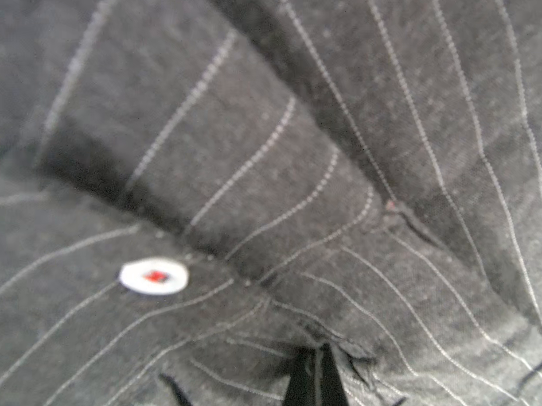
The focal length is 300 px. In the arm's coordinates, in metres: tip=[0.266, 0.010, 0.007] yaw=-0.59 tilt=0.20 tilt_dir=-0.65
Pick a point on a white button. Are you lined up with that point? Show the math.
White button: pixel (156, 276)
Going straight down, the gripper lands at: (310, 370)
Offset right in the picture ~ -0.036 m
Offset up in the picture ~ 0.042 m
Picture right, in the arm's axes = (cos(yaw), sin(yaw)) = (cos(-0.59), sin(-0.59)) = (0.831, -0.556)
Picture up, in the arm's axes = (-sin(yaw), cos(yaw)) = (0.556, 0.831)
Move = offset right * picture right + offset up * picture up = -0.036 * (0.831, -0.556) + 0.042 * (0.556, 0.831) = (-0.007, 0.055) m
New position = tip + move = (0.266, 0.010) + (-0.007, 0.055) = (0.259, 0.065) m
Distance to move = sqrt((-0.007)**2 + 0.055**2) = 0.055 m
Lined up (within 0.02 m)? 0.055 >= 0.02, so no
